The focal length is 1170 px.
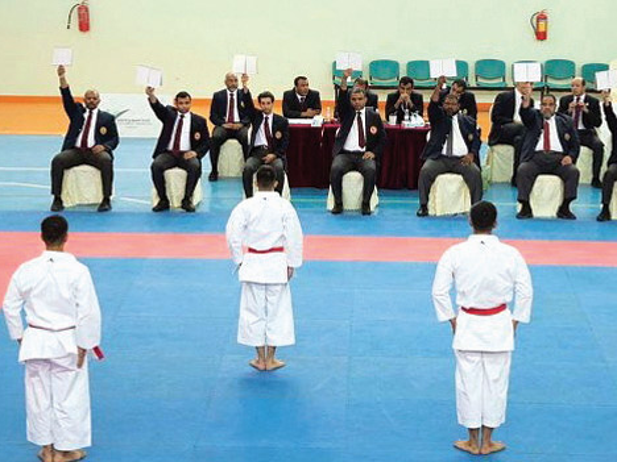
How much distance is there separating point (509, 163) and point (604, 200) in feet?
9.07

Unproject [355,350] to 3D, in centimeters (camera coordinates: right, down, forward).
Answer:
(41, 105, 1023)

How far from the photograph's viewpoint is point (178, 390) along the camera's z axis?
9322 millimetres

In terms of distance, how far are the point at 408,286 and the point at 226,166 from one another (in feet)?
21.3

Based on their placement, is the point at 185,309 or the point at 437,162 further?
the point at 437,162

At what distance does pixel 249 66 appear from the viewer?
677 inches

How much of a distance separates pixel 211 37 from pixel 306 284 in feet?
44.3

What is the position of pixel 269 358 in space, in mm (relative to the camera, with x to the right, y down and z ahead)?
(-327, 1075, 9833)

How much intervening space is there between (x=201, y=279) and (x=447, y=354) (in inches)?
130

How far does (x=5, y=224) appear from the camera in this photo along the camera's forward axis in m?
14.8

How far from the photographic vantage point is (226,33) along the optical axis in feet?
80.9

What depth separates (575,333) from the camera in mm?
10677

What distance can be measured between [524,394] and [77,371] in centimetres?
356

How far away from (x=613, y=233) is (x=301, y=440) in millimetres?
7382

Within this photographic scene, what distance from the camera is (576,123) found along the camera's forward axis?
56.5ft

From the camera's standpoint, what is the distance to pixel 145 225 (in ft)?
48.5

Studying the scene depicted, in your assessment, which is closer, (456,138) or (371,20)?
(456,138)

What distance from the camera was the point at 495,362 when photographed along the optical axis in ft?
25.9

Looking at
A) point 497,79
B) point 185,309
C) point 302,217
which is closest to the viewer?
point 185,309

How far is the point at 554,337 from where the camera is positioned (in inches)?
416

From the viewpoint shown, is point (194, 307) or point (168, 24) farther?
point (168, 24)

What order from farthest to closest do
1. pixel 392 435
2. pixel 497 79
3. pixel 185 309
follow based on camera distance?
1. pixel 497 79
2. pixel 185 309
3. pixel 392 435

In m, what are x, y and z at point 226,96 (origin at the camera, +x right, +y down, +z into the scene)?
(-1.26, -2.05, 17.89)
